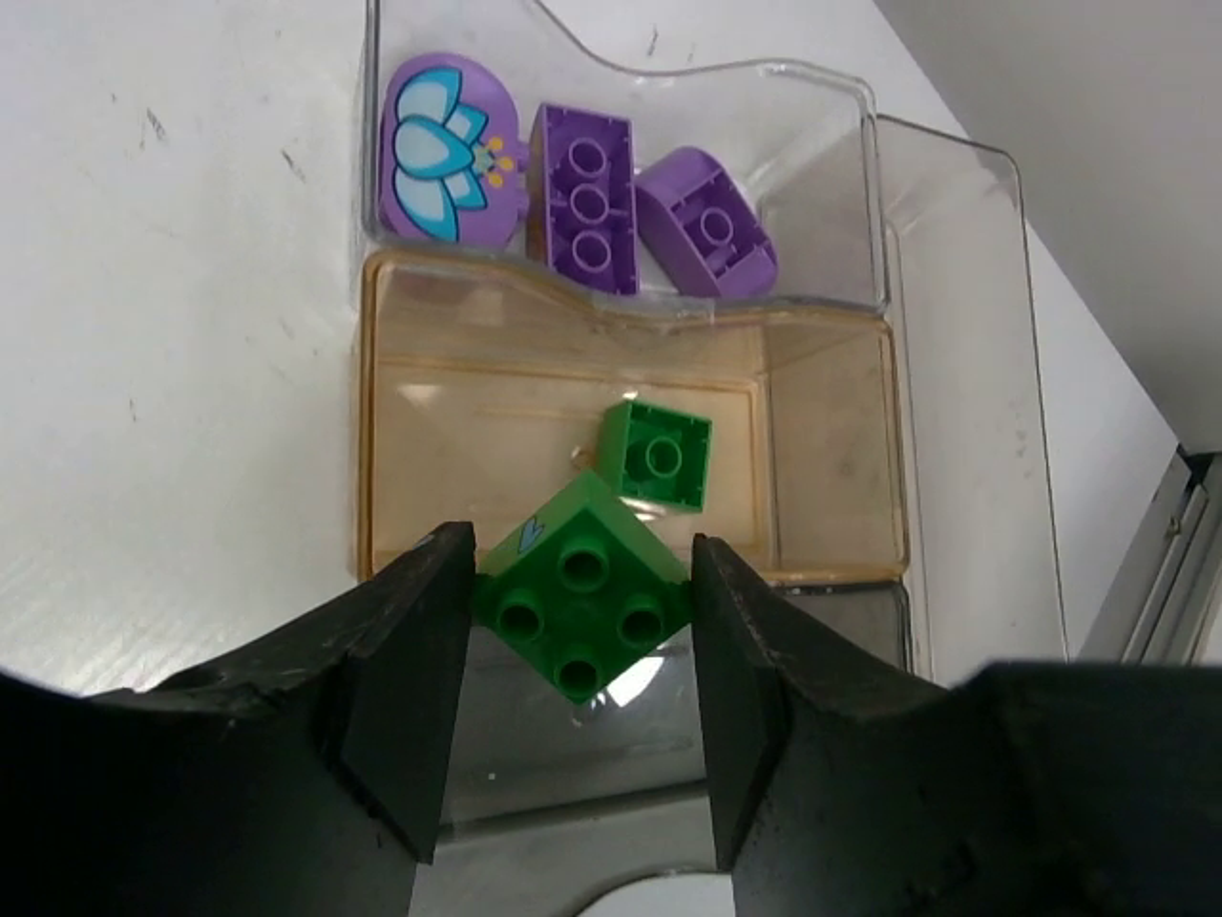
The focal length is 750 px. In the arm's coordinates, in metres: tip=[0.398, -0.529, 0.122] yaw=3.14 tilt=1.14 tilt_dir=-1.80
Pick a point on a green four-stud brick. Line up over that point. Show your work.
Green four-stud brick: at (583, 612)
Spot straight below the gripper: (580, 549)
Offset right in the picture ≈ -0.004 m
Offset up in the picture ≈ -0.012 m
Picture right, in the arm's axes = (cos(yaw), sin(yaw)) = (cos(3.14), sin(3.14)) = (-1.000, 0.002)
Picture up, in the arm's axes = (-sin(yaw), cos(yaw)) = (-0.002, -1.000)
Move = offset right × picture right + offset up × picture up = -0.004 × (-1.000, 0.002) + (-0.012) × (-0.002, -1.000) = (0.004, 0.012) m
Goal = tip + move = (0.398, -0.529) + (0.004, 0.012) = (0.402, -0.517) m
Length of the move = √(0.004² + 0.012²) = 0.013 m
Lined up to begin with (within 0.02 m)? 0.013 < 0.02, so yes
